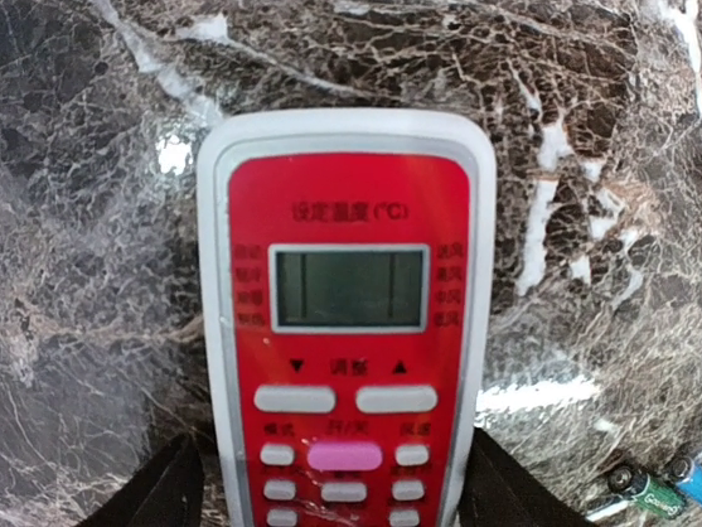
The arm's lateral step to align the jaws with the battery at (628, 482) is 3.4 in right.
